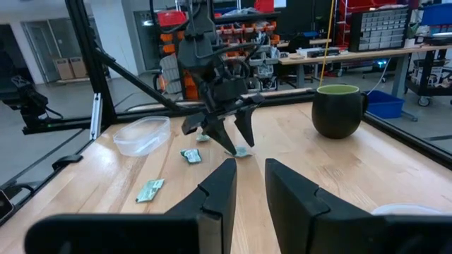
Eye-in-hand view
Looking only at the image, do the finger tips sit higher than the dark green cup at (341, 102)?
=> No.
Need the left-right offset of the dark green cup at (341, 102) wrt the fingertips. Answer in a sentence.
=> Lining my fingers up with the dark green cup at (341, 102) takes a sideways move of 0.221 meters to the right.
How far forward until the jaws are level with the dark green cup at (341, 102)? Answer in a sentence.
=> The remaining forward travel before the fingers are even with the dark green cup at (341, 102) is 0.356 meters.
